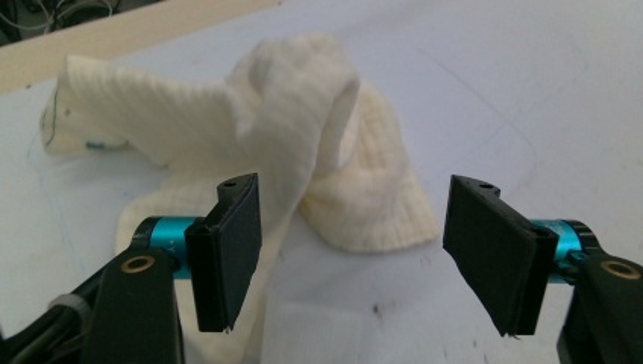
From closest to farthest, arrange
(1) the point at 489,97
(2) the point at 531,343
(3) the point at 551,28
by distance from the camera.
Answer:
1. (2) the point at 531,343
2. (1) the point at 489,97
3. (3) the point at 551,28

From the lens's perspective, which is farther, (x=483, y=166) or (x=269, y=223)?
(x=483, y=166)

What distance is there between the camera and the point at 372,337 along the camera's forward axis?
6.43 inches

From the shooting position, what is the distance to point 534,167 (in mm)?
225

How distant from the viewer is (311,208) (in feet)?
0.61

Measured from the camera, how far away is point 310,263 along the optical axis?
7.06 inches

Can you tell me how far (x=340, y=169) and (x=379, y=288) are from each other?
6.8 centimetres

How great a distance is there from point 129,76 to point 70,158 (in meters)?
0.07

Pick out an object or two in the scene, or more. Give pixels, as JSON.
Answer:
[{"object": "cloth", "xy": [304, 114]}]

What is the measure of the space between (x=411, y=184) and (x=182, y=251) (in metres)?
0.16

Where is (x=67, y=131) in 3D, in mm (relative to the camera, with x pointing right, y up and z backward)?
(-148, 30, -190)

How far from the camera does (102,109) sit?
0.584 ft

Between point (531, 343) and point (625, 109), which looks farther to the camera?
point (625, 109)

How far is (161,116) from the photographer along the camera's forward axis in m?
0.17

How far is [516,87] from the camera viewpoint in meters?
0.27

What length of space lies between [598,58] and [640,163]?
0.12 meters

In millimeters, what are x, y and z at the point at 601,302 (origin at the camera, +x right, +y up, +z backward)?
(49, -21, -57)

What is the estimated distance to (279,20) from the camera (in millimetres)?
280
